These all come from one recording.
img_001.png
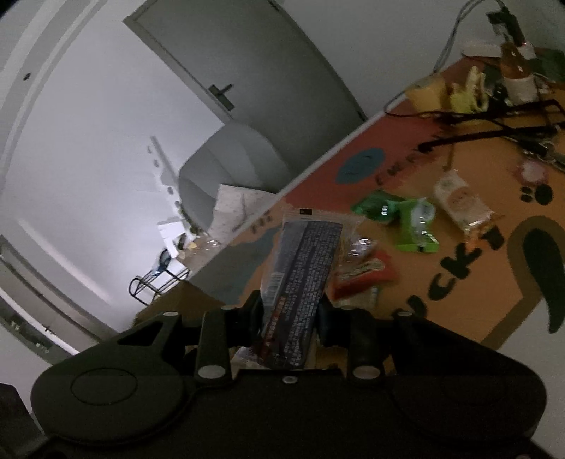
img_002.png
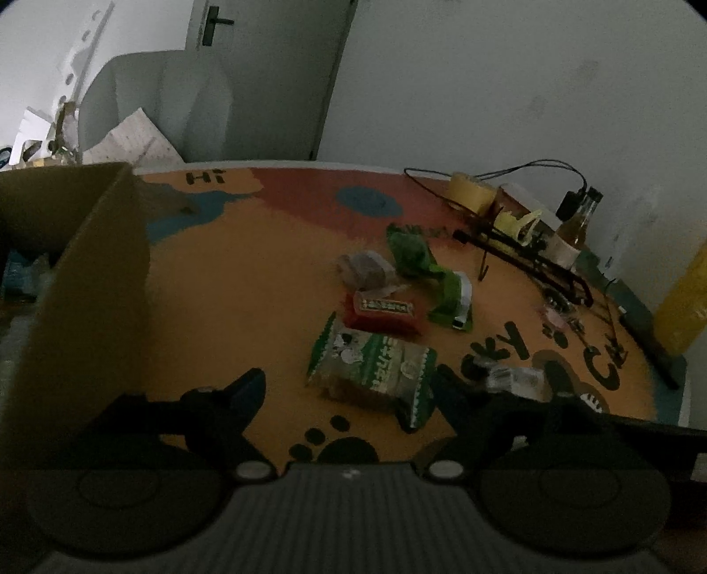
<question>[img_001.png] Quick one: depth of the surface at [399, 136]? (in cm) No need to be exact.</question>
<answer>39 cm</answer>
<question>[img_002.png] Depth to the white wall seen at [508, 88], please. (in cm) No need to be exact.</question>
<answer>73 cm</answer>
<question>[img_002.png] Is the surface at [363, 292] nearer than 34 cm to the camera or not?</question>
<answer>Yep</answer>
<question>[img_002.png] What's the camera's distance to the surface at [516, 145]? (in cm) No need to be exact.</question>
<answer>76 cm</answer>
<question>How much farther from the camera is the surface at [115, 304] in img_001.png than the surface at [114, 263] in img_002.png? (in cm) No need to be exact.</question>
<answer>213 cm</answer>
